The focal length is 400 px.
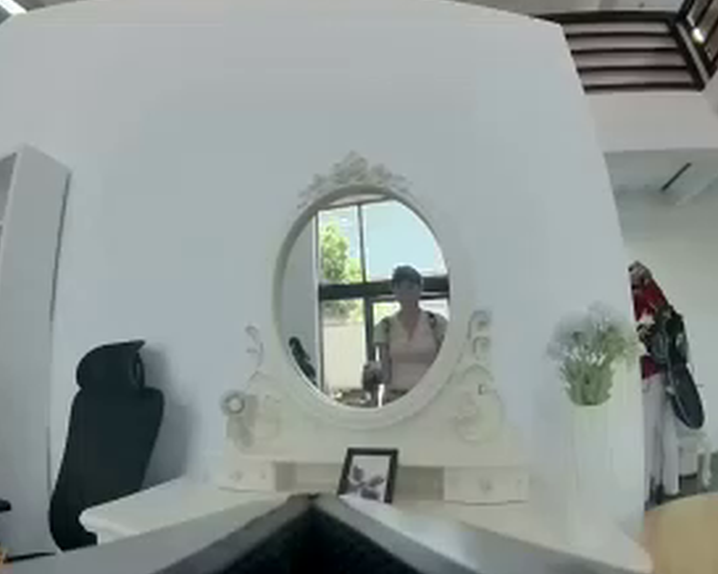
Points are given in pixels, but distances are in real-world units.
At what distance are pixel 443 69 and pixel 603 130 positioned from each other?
2097 millimetres

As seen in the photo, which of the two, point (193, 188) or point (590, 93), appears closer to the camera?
point (193, 188)

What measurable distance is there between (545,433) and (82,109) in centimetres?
218.5

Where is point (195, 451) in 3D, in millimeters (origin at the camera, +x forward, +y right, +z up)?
(1062, -481, -491)

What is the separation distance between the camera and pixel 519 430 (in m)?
0.89

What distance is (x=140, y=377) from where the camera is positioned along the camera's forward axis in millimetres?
1118

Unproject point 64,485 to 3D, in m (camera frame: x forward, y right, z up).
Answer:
(0.977, -0.931, -0.633)

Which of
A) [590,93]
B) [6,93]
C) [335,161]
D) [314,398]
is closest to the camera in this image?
[314,398]

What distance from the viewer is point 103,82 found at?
1.52 meters

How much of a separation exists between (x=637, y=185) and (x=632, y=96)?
0.70 m

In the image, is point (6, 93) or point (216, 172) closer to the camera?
point (216, 172)

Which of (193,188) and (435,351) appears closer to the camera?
(435,351)

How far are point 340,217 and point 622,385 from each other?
84.6cm

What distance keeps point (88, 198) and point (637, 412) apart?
1958 mm

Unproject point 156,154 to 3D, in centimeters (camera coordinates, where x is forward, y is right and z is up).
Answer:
(132.3, -73.6, 50.2)

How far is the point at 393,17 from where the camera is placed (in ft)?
4.00

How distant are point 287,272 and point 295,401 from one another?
36.1 centimetres

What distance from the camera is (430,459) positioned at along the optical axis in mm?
897

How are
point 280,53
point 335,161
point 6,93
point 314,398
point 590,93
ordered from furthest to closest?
point 590,93
point 6,93
point 280,53
point 335,161
point 314,398

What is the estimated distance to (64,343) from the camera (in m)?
1.25

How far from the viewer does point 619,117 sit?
100.21 inches

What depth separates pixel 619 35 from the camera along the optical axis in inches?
106.02

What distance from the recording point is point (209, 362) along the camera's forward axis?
1103 millimetres
